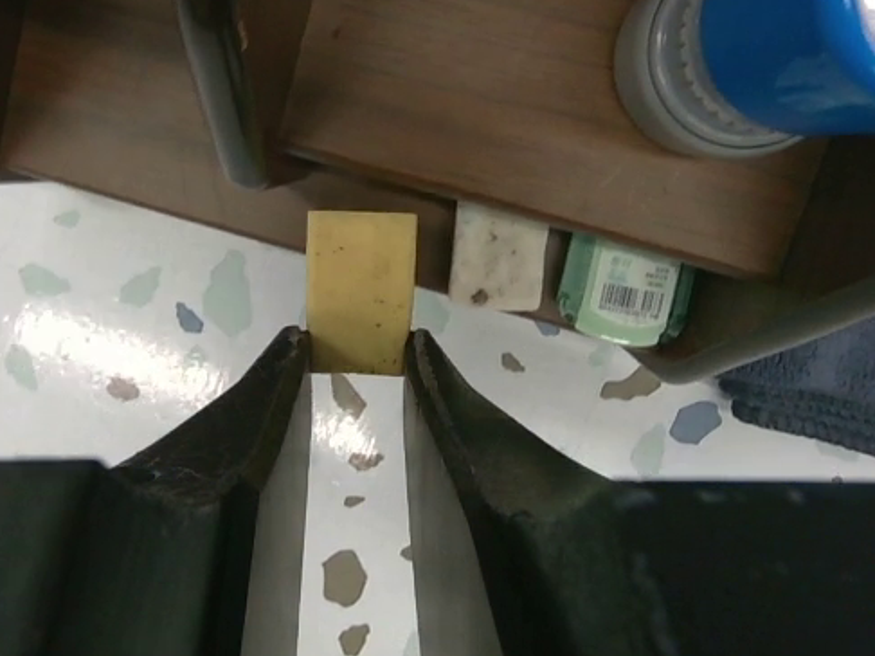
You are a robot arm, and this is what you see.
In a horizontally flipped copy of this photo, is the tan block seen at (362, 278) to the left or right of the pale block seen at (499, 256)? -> Right
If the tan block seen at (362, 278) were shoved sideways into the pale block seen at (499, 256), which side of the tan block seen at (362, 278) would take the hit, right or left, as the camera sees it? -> Right
